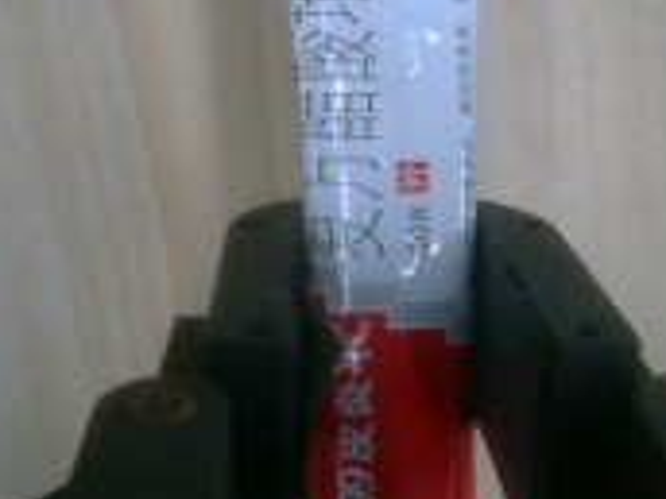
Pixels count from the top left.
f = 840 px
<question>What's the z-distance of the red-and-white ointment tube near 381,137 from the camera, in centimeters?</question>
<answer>Approximately 9 cm.</answer>
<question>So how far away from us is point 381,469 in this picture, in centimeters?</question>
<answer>9 cm from the camera.</answer>
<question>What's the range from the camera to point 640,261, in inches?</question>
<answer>I'd estimate 6 in.</answer>
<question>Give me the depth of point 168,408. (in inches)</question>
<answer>Around 3 in.</answer>
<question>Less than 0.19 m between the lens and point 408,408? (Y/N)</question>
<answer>Y</answer>
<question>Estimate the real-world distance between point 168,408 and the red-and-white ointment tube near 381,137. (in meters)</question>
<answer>Straight line: 0.03 m.</answer>
